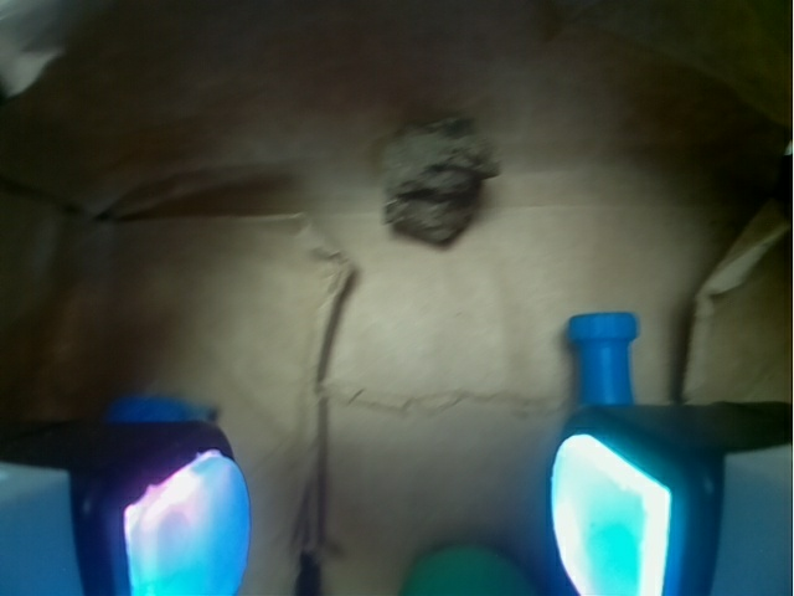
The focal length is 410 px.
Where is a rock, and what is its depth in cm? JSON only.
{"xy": [433, 180], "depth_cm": 11.0}
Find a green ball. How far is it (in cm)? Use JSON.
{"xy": [465, 575], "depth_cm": 9.6}
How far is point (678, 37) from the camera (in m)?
0.084
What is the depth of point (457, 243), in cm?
13.2
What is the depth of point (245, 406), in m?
0.132
